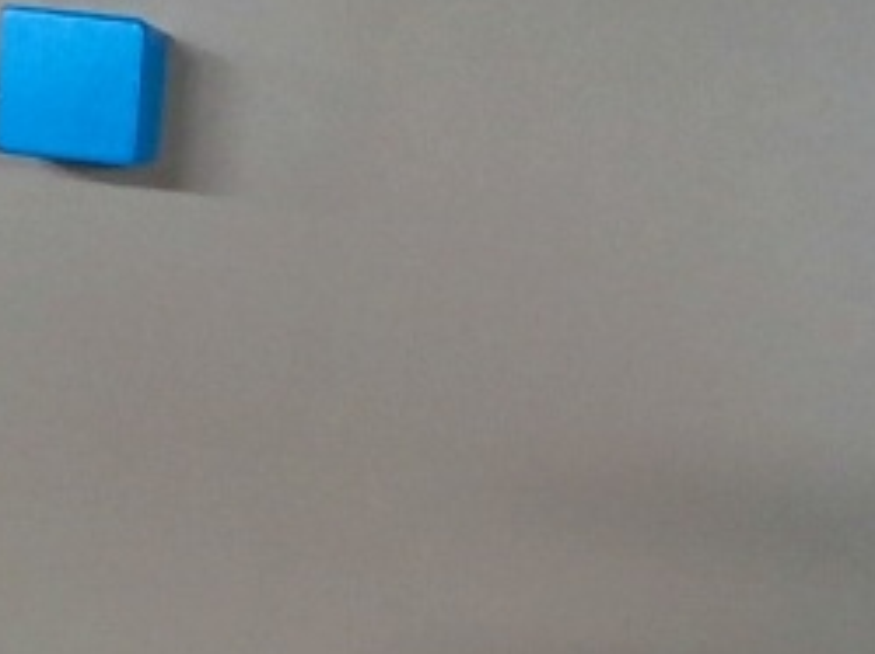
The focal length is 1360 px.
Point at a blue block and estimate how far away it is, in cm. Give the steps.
Location: (75, 75)
Edge pixels: (72, 163), (84, 17)
Apparent size = √((84 - 72)² + (163 - 17)²) = 146 px
True size ≈ 4.8 cm
Depth = focal length · true size / apparent size = 1360 · 4.8 / 146 = 44.7 cm
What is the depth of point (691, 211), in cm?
50.8
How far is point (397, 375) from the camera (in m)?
0.523
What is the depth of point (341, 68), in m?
0.499
